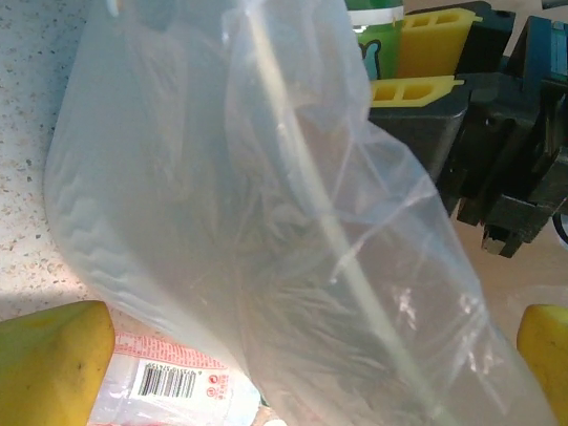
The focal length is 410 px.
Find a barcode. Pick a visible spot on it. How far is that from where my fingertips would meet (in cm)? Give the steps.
Where the fingertips would meet: pixel (313, 325), depth ≈ 9.3 cm
Barcode: pixel (168, 381), depth ≈ 26.0 cm
Ahead = object depth − fingertip depth = 26.0 − 9.3 = 16.7 cm
Right of the fingertips ≈ -9.0 cm
Down from the fingertips ≈ 9.8 cm
Distance = √(ahead² + right² + down²) = √(16.7² + (-9.0)² + 9.8²) = 21.4 cm
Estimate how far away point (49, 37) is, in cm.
30.6
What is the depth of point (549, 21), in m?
0.158
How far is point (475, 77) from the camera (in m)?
0.135
